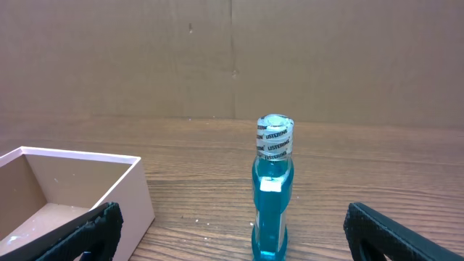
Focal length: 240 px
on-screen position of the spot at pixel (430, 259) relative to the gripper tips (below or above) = below
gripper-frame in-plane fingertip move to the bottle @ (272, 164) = right: 3.5 cm and down: 3.7 cm
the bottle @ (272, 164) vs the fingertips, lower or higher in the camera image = higher
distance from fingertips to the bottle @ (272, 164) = 10.9 cm
